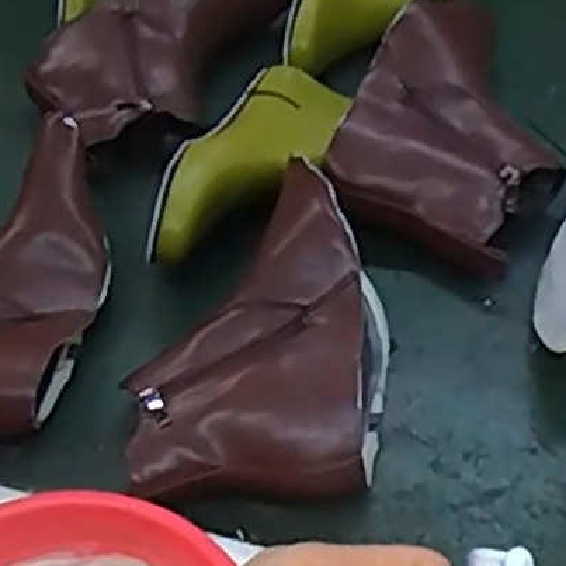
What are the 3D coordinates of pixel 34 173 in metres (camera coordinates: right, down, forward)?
(-0.174, -0.076, 0.707)

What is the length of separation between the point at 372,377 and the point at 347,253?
0.278ft

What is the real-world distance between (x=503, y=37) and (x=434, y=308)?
1.039ft

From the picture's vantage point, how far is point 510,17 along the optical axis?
934 mm

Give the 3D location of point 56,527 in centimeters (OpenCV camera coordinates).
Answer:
(-11.0, 11.8, 47.8)

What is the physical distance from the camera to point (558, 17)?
0.93 meters

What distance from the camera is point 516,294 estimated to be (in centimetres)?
69.8

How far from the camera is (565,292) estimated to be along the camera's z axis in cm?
62.9

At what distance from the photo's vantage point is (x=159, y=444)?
0.58 metres

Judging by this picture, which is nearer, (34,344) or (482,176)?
(34,344)

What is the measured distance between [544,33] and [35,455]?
0.58m

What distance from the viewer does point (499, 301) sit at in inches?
27.42

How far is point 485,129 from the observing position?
2.430 feet

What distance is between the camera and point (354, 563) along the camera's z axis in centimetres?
29.1

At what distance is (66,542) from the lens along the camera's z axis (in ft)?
1.59

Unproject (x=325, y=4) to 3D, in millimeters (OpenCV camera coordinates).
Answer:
(35, -232, 861)

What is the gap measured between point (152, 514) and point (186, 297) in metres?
0.25

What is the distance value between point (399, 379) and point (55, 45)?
0.43 meters

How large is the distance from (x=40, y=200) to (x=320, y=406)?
0.853 ft
